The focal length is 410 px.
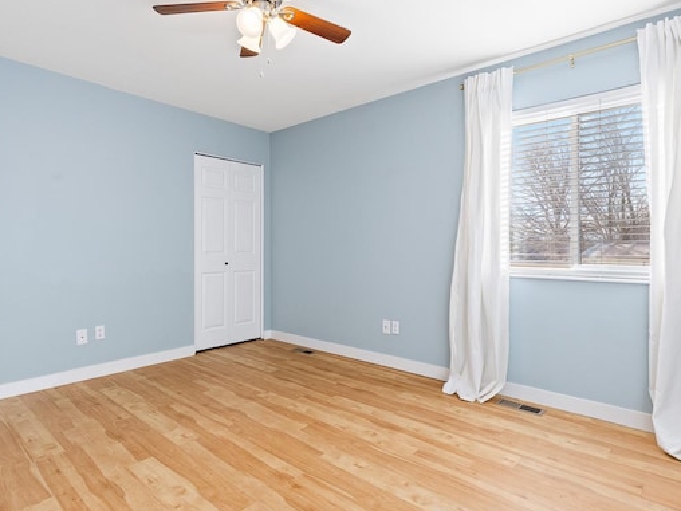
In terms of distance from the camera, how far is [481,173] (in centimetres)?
324

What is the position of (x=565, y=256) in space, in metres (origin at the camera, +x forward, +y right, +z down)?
(3.04, 1.59, 0.01)

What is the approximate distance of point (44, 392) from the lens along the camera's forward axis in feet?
10.1

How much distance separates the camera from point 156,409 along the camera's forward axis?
2826 mm

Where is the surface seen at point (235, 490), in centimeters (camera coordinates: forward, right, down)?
(194, -51, 113)

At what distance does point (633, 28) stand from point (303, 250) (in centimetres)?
337

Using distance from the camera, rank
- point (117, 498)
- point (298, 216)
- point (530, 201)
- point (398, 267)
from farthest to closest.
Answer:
point (298, 216) > point (398, 267) > point (530, 201) > point (117, 498)

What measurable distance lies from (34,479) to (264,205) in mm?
3609

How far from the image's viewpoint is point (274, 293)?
16.7 ft

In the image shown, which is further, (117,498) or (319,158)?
(319,158)

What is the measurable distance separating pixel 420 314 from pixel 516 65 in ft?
7.09

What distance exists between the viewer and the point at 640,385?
2.74 meters

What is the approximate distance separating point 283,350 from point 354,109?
2714 mm

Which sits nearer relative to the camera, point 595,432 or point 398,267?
point 595,432

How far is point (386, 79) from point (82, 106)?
8.76ft

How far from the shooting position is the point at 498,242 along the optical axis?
10.4ft

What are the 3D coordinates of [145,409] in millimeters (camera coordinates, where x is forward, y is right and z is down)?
(2820, -1399, 1101)

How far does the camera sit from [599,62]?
2843mm

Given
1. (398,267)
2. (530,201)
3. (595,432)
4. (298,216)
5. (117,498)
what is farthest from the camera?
(298,216)

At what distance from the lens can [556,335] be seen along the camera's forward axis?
3.04 m

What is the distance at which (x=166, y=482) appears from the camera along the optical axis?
77.6 inches

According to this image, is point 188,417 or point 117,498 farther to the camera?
point 188,417

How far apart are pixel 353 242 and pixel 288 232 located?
1005 mm
